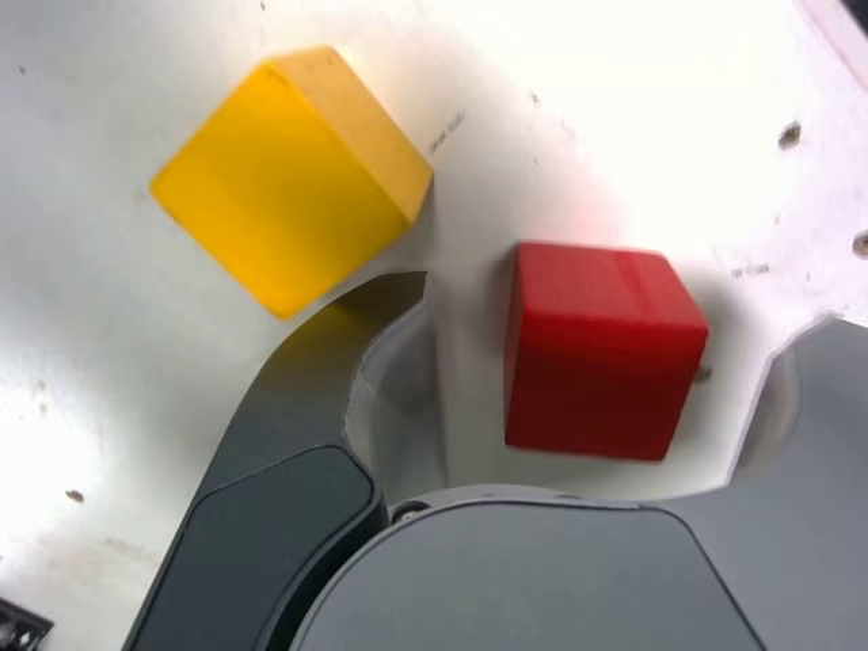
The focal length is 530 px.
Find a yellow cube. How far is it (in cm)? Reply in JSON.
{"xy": [293, 176], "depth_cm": 10.3}
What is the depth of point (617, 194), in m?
0.14
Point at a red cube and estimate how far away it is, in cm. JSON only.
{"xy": [597, 347], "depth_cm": 10.9}
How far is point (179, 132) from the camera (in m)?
0.14
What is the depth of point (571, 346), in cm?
11.0
